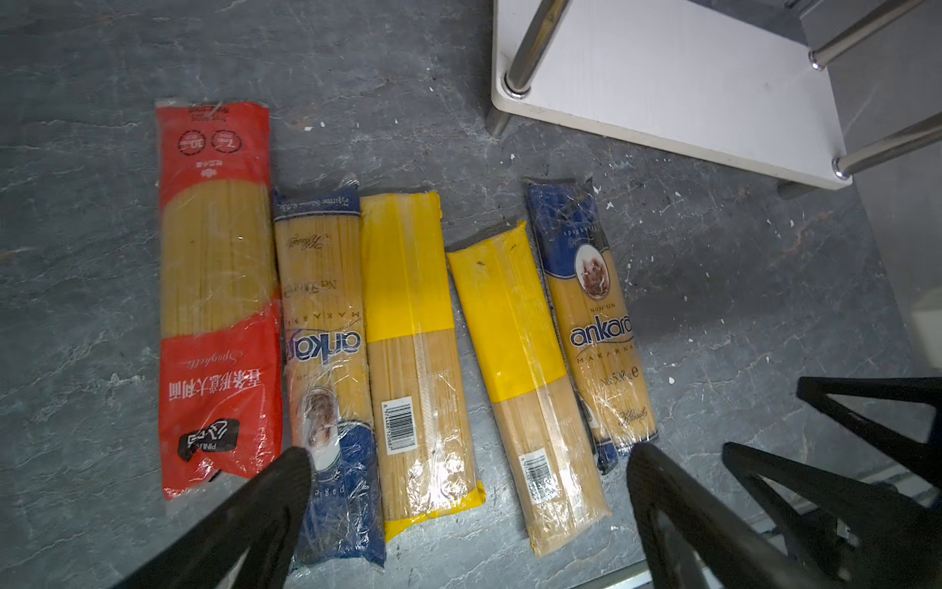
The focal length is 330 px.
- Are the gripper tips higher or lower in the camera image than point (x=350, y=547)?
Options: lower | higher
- higher
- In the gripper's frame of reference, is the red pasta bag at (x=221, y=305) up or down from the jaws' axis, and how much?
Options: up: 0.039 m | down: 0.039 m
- down: 0.039 m
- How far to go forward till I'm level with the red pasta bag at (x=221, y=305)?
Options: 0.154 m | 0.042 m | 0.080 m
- 0.154 m
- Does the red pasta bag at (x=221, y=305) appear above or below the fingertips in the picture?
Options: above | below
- above
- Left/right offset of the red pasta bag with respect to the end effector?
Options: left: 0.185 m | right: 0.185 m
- left: 0.185 m
